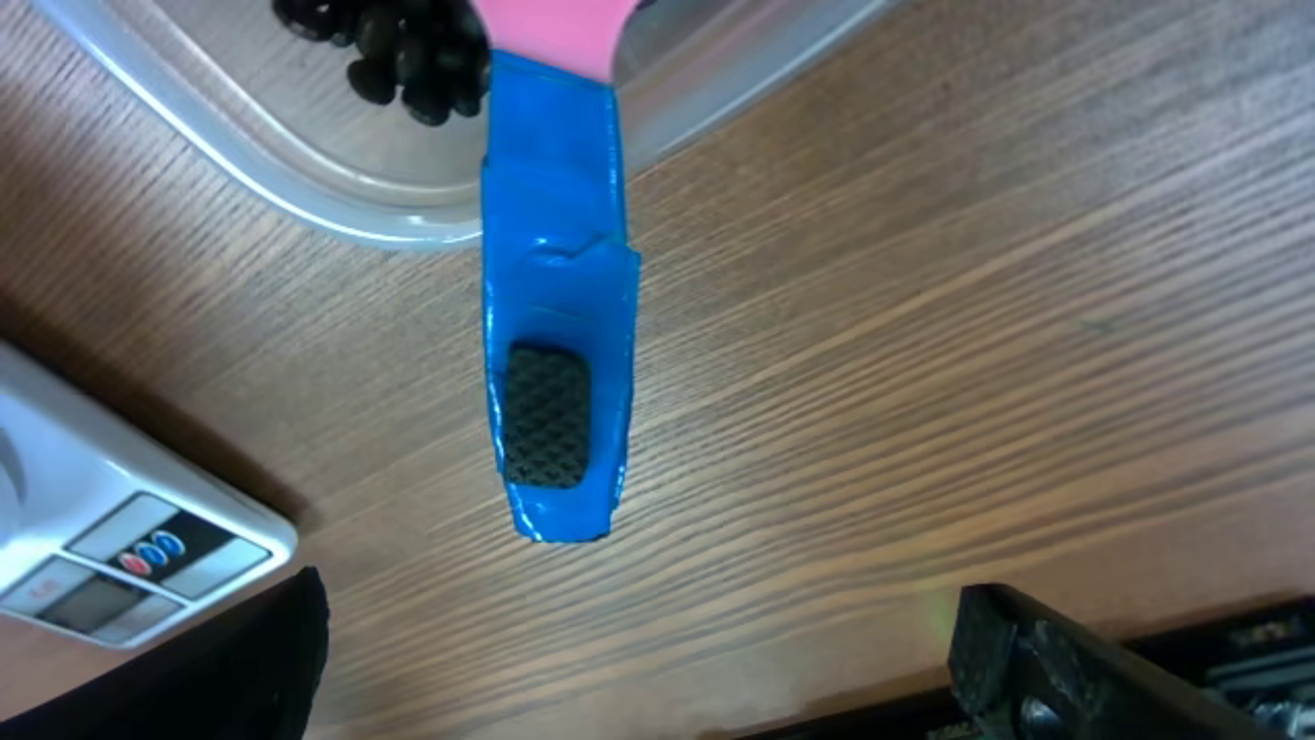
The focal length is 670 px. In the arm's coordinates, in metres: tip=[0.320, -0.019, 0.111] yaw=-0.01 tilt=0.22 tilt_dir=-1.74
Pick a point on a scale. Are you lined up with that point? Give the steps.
Scale: pixel (134, 541)
Spot straight below the gripper: (667, 236)
Error right in the picture ~ -0.212 m
Error up in the picture ~ -0.130 m
Picture right, in the arm's axes = (cos(yaw), sin(yaw)) = (cos(-0.01), sin(-0.01)) = (1.000, -0.010)
Picture up, in the arm's axes = (-sin(yaw), cos(yaw)) = (0.010, 1.000)
Move = error right * picture right + error up * picture up = -0.212 * (1.000, -0.010) + (-0.130) * (0.010, 1.000) = (-0.213, -0.128) m
Target = tip + move = (0.320, -0.019) + (-0.213, -0.128) = (0.107, -0.147) m
Distance to move = sqrt((-0.213)**2 + (-0.128)**2) = 0.249 m
Lined up (within 0.02 m)? 0.249 >= 0.02, so no
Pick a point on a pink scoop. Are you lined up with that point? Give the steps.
Pink scoop: pixel (564, 31)
Spot straight below the gripper: (667, 236)
Error right in the picture ~ -0.014 m
Error up in the picture ~ 0.067 m
Picture right, in the arm's axes = (cos(yaw), sin(yaw)) = (cos(-0.01), sin(-0.01)) = (1.000, -0.010)
Picture up, in the arm's axes = (-sin(yaw), cos(yaw)) = (0.010, 1.000)
Move = error right * picture right + error up * picture up = -0.014 * (1.000, -0.010) + 0.067 * (0.010, 1.000) = (-0.013, 0.067) m
Target = tip + move = (0.320, -0.019) + (-0.013, 0.067) = (0.307, 0.048) m
Distance to move = sqrt((-0.013)**2 + 0.067**2) = 0.068 m
Lined up (within 0.02 m)? 0.068 >= 0.02, so no
